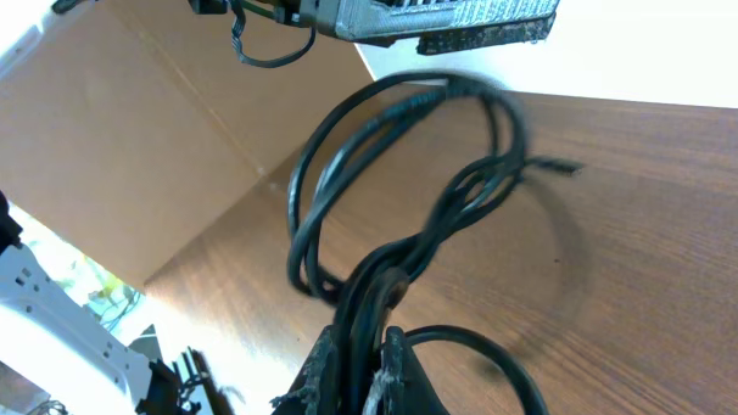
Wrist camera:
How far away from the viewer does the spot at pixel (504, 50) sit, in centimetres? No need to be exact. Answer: approximately 72 centimetres
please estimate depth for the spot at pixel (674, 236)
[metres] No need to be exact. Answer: approximately 0.43 metres
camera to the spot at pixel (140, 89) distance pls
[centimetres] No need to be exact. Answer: approximately 82 centimetres
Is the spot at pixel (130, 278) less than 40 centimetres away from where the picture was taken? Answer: no
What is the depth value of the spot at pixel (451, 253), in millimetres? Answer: approximately 558 millimetres
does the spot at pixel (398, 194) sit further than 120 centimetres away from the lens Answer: no
